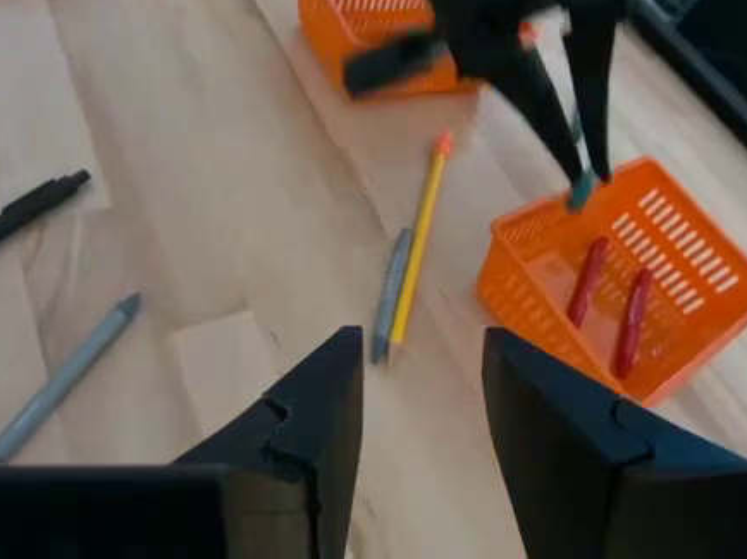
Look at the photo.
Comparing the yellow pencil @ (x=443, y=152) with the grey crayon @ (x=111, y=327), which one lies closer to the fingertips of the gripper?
The grey crayon
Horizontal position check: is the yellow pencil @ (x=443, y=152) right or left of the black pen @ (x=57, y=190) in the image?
Right
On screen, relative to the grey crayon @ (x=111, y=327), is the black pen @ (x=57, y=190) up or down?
Up
